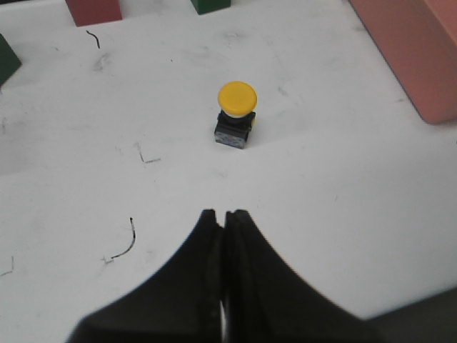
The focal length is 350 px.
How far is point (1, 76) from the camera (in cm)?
40.9
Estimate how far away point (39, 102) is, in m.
0.41
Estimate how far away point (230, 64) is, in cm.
44.9
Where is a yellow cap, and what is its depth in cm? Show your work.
Position in the image: (237, 98)
Endpoints: (218, 98), (256, 98)
Size in the image = 256 - 218 = 38 px
True size: about 3.6 cm
Distance from the camera = focal length * true size / size in the image = 350 * 3.6 / 38 = 33.2 cm
